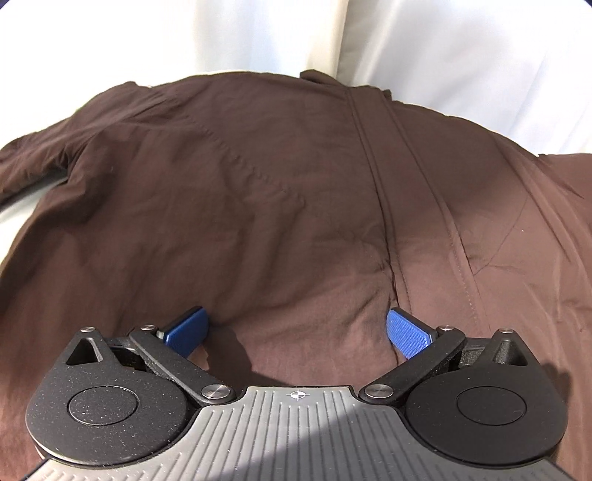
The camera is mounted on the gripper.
Q1. distance from camera to the surface at (83, 219) (cm)? Reply in plain English.
A1. It's about 15.7 cm away.

Q2. What distance separates the surface at (371, 115) from the camera (cm)? Reply in plain English.
A2. 30.8 cm, roughly.

Q3. Which is closest to the camera between the surface at (207, 346) and the surface at (471, 162)? Reply in plain English.
A3. The surface at (207, 346) is closest.

Q4. Any idea how far the surface at (471, 162) is from the surface at (278, 32) (cm)? Reply in plain English.
A4. Looks like 34.1 cm.

Q5. Camera-wise, the surface at (424, 54) or the surface at (273, 120), which is closer? Reply in plain English.
A5. The surface at (273, 120), by the look of it.

Q6. Estimate depth: the surface at (278, 32). Give it in cm. Reply in plain English.
A6. It's roughly 33.8 cm from the lens.

